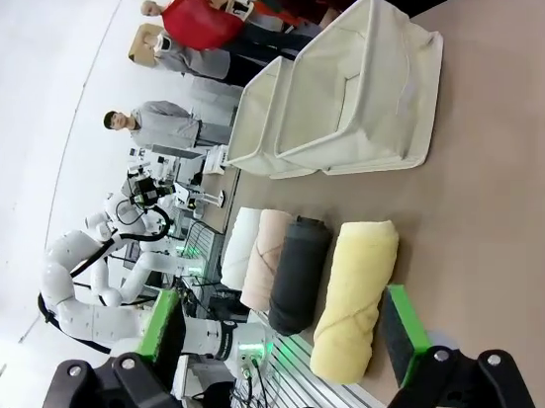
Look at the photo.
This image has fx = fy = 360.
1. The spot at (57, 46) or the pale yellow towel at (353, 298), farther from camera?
spot at (57, 46)
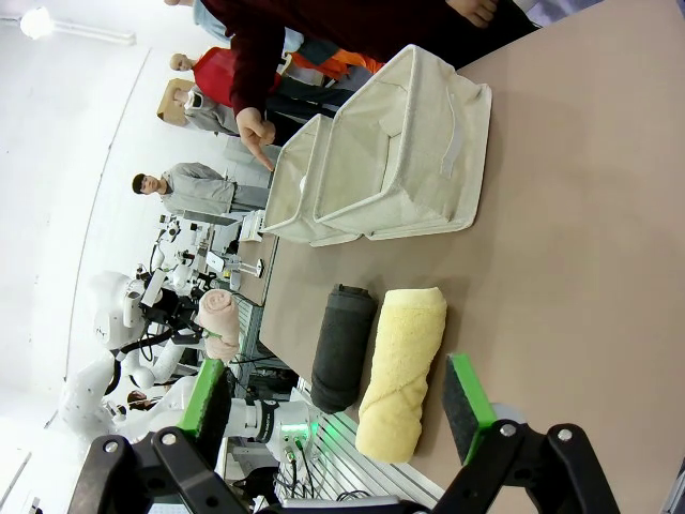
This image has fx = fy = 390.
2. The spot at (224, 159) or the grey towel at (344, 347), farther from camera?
spot at (224, 159)
